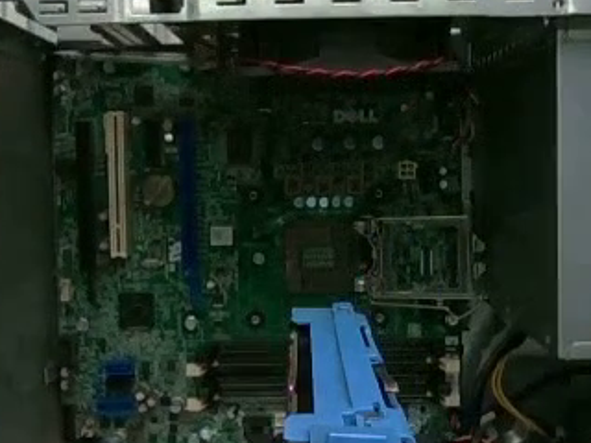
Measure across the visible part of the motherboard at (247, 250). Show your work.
Real span ≈ 25.0 cm
Edges: (58, 255), (481, 245)
Span in the image = sqrt((481 - 58)^2 + (255 - 245)^2) = 423 px
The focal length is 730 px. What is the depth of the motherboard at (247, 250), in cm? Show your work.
Depth = focal length * real span / span in the image = 730 * 25.0 / 423 = 43.1 cm
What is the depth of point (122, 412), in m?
0.440
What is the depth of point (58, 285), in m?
0.442
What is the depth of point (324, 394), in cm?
17.0
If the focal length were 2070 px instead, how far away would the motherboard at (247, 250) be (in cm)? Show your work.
Depth = focal length * real span / span in the image = 2070 * 25.0 / 423 = 122.3 cm
